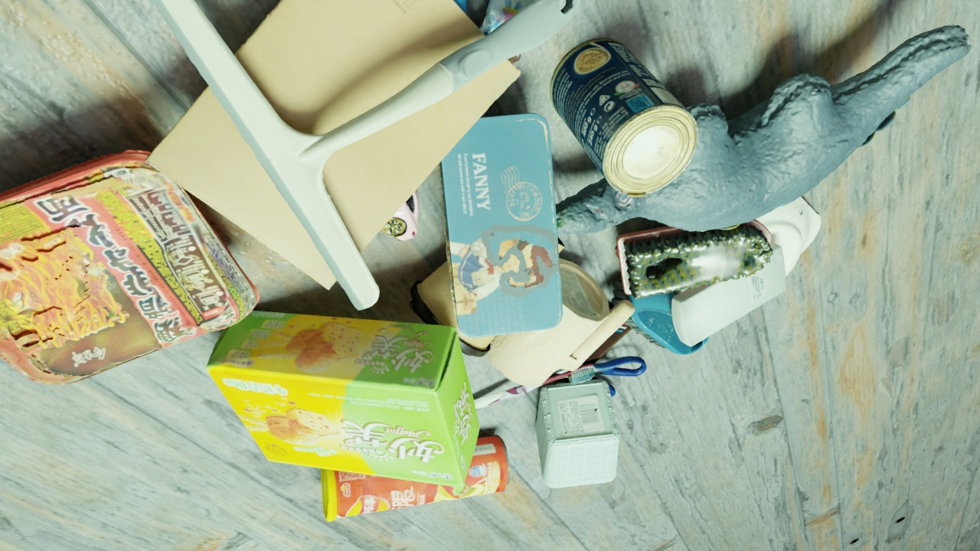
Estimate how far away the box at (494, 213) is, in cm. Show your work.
Opposite edges: (493, 116), (511, 334)
Physical span parallel to the image plane: about 17.3 cm
Apparent span = sqrt((511 - 493)^2 + (334 - 116)^2) = 219 px
Focal length: about 700 px
Depth = focal length * physical span / apparent span = 700 * 17.3 / 219 = 55.3 cm
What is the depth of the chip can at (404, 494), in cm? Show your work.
Opposite edges: (321, 493), (508, 461)
Physical span parallel to the image plane: about 22.2 cm
Apparent span = sqrt((508 - 321)^2 + (493 - 461)^2) = 190 px
Depth = focal length * physical span / apparent span = 700 * 22.2 / 190 = 81.8 cm
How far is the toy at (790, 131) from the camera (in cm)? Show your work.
Opposite edges: (558, 225), (967, 37)
Physical span parallel to the image plane: about 38.9 cm
Apparent span = sqrt((967 - 558)^2 + (225 - 37)^2) = 450 px
Depth = focal length * physical span / apparent span = 700 * 38.9 / 450 = 60.5 cm
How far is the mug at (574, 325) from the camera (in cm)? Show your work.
Opposite edges: (595, 281), (510, 381)
Physical span parallel to the image plane: about 13.0 cm
Apparent span = sqrt((595 - 510)^2 + (381 - 281)^2) = 131 px
Depth = focal length * physical span / apparent span = 700 * 13.0 / 131 = 69.5 cm
